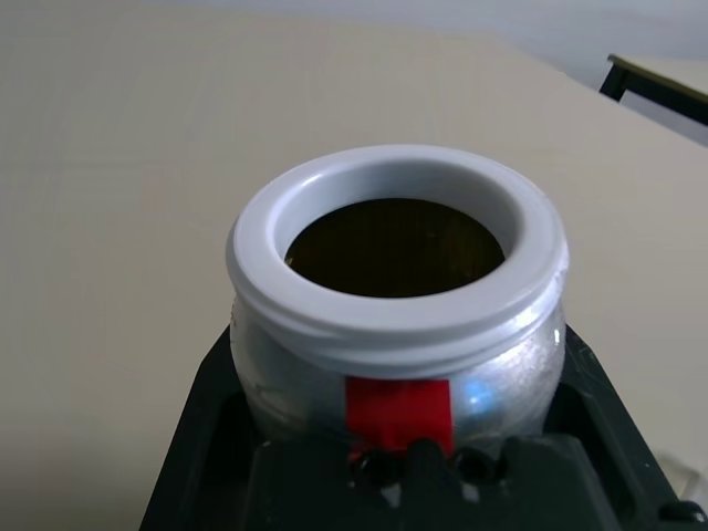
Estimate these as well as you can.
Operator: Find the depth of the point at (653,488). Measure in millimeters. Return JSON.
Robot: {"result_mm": 64}
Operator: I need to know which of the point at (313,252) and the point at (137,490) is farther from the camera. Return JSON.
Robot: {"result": "point at (137,490)"}
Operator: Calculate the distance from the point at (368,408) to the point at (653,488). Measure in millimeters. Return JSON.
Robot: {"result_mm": 44}
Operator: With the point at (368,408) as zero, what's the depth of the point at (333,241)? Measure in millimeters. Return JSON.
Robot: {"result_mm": 31}
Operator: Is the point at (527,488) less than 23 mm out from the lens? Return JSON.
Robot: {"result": false}
